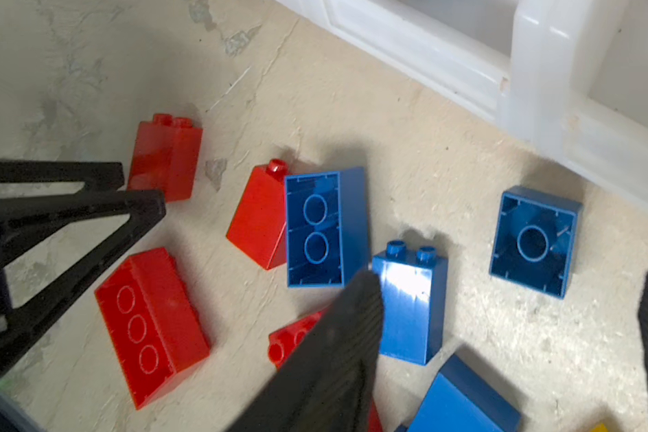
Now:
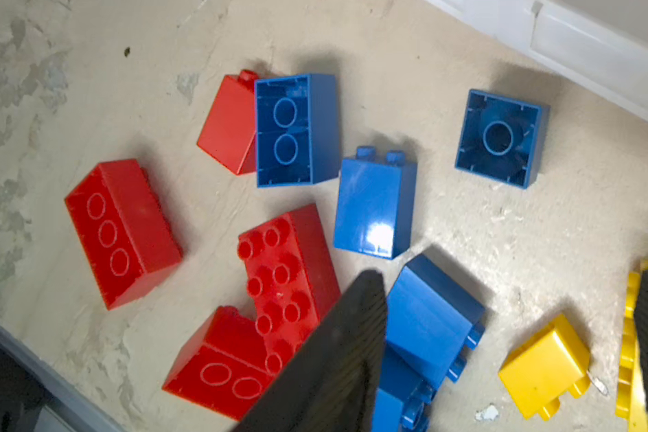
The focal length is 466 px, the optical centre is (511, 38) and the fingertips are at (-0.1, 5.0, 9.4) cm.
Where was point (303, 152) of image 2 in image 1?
[334, 250]
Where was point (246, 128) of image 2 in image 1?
[275, 221]
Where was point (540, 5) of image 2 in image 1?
[575, 119]
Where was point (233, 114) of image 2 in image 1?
[263, 206]
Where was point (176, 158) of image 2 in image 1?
[204, 246]
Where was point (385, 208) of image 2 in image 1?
[417, 311]
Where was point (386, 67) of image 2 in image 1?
[414, 158]
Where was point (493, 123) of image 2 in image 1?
[526, 228]
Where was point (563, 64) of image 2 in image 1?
[597, 173]
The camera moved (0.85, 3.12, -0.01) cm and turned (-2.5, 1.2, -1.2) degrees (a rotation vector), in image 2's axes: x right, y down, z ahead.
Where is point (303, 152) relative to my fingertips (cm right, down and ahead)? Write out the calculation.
Same point in image 1: (334, 250)
Lens distortion: small, but non-square pixels can throw off triangulation
Estimated depth ≈ 22.0 cm
Right of the camera ≈ -9.8 cm
Down from the camera ≈ 5.1 cm
Offset = (right, down, depth) - fingertips = (-9.8, 5.1, 22.0) - (-0.1, 5.0, 9.4) = (-9.7, 0.1, 12.6) cm
Would closing now pinch that exact spot? no
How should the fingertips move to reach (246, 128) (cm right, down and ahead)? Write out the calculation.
Same point in image 1: (275, 221)
Lens distortion: small, but non-square pixels can throw off triangulation
Estimated depth ≈ 23.6 cm
Right of the camera ≈ -13.5 cm
Down from the camera ≈ 4.3 cm
Offset = (right, down, depth) - fingertips = (-13.5, 4.3, 23.6) - (-0.1, 5.0, 9.4) = (-13.4, -0.7, 14.2) cm
Would closing now pinch that exact spot? no
